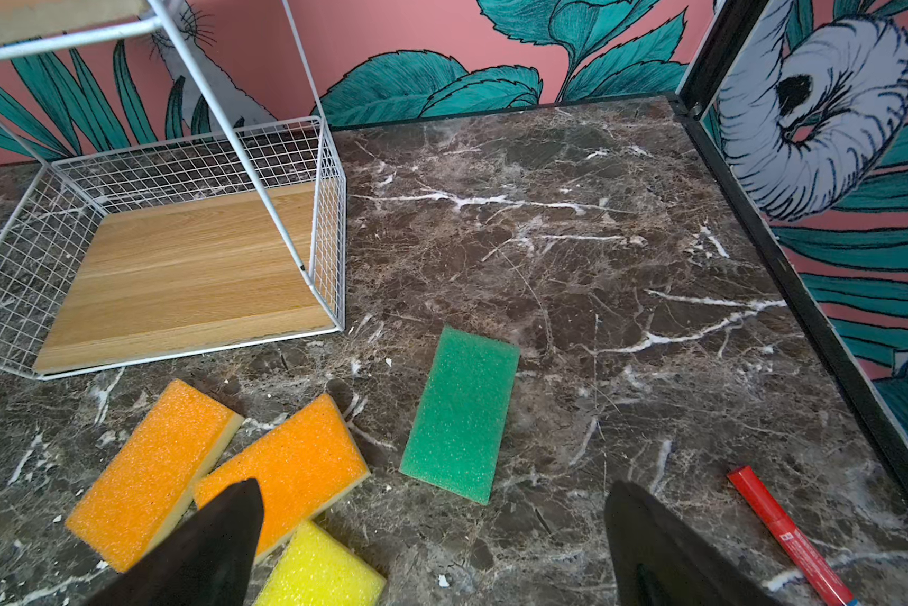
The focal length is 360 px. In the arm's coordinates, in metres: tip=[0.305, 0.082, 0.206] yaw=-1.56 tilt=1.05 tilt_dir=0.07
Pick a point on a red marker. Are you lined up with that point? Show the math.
Red marker: at (821, 576)
Where the gripper would land, going straight down: (455, 532)
Gap right in the picture ≈ 0.226 m
Gap up in the picture ≈ -0.025 m
Picture right, in the arm's axes = (cos(yaw), sin(yaw)) = (cos(-1.56), sin(-1.56)) = (0.011, -1.000)
Picture up, in the arm's axes = (-sin(yaw), cos(yaw)) = (1.000, 0.011)
Move = gap right * picture right + gap up * picture up = 0.226 * (0.011, -1.000) + (-0.025) * (1.000, 0.011) = (-0.023, -0.226) m
New position = tip + move = (0.305, 0.082) + (-0.023, -0.226) = (0.282, -0.144) m
Distance to move = sqrt((-0.023)^2 + (-0.226)^2) = 0.227 m
Lined up (within 0.02 m)? 0.227 >= 0.02, so no
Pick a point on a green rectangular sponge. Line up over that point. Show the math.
Green rectangular sponge: at (450, 457)
Where the gripper would land, going straight down: (455, 532)
Gap right in the picture ≈ -0.001 m
Gap up in the picture ≈ 0.045 m
Picture right, in the arm's axes = (cos(yaw), sin(yaw)) = (cos(-1.56), sin(-1.56)) = (0.011, -1.000)
Picture up, in the arm's axes = (-sin(yaw), cos(yaw)) = (1.000, 0.011)
Move = gap right * picture right + gap up * picture up = -0.001 * (0.011, -1.000) + 0.045 * (1.000, 0.011) = (0.045, 0.001) m
New position = tip + move = (0.305, 0.082) + (0.045, 0.001) = (0.350, 0.083) m
Distance to move = sqrt(0.045^2 + 0.001^2) = 0.045 m
Lined up before the move (within 0.02 m)? 0.045 >= 0.02, so no
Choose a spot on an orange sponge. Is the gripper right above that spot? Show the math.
Orange sponge: at (136, 501)
Where the gripper would land, going straight down: (455, 532)
Gap right in the picture ≈ -0.239 m
Gap up in the picture ≈ 0.022 m
Picture right, in the arm's axes = (cos(yaw), sin(yaw)) = (cos(-1.56), sin(-1.56)) = (0.011, -1.000)
Picture up, in the arm's axes = (-sin(yaw), cos(yaw)) = (1.000, 0.011)
Move = gap right * picture right + gap up * picture up = -0.239 * (0.011, -1.000) + 0.022 * (1.000, 0.011) = (0.019, 0.239) m
New position = tip + move = (0.305, 0.082) + (0.019, 0.239) = (0.324, 0.321) m
Distance to move = sqrt(0.019^2 + 0.239^2) = 0.240 m
Lined up (within 0.02 m)? 0.240 >= 0.02, so no
